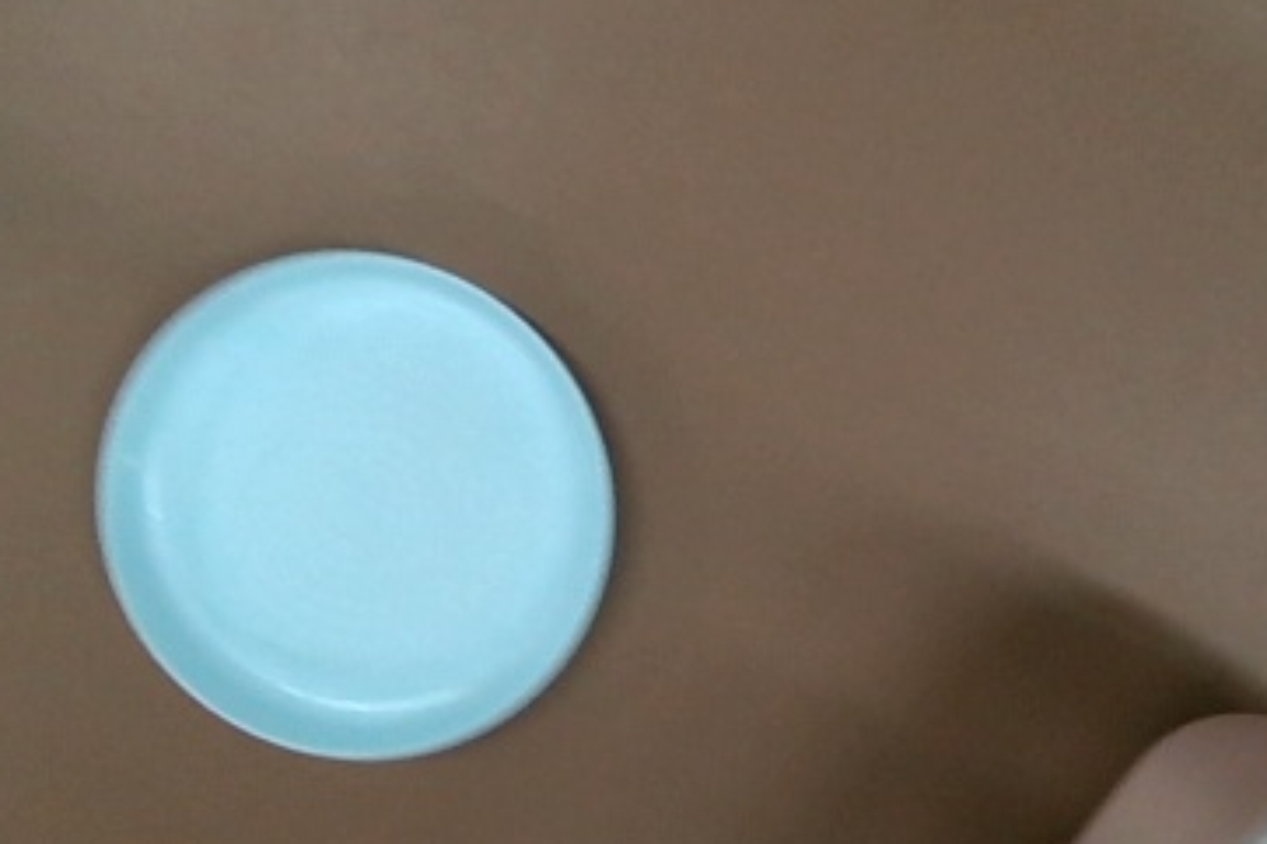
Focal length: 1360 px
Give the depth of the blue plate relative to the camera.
Around 19.8 inches
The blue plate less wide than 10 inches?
Yes
